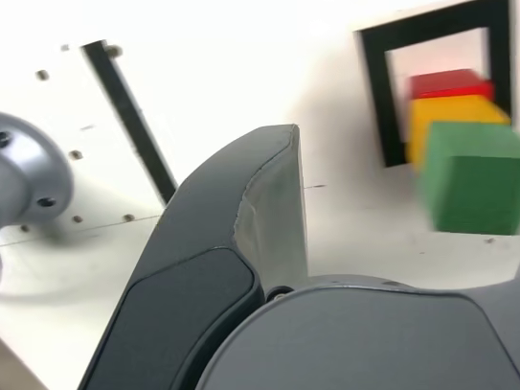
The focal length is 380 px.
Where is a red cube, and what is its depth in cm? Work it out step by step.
Pixel: (451, 82)
Edge pixels: (410, 83), (491, 84)
Size in the image = √((491 - 410)² + (84 - 83)²) = 81 px
True size ≈ 4.9 cm
Depth = focal length · true size / size in the image = 380 · 4.9 / 81 = 23.0 cm
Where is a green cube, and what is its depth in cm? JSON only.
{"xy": [477, 176], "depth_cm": 16.1}
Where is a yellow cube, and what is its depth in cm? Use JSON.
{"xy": [448, 115], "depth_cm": 19.9}
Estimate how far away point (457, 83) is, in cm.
22.8
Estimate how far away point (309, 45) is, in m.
0.253
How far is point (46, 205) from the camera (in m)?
0.315
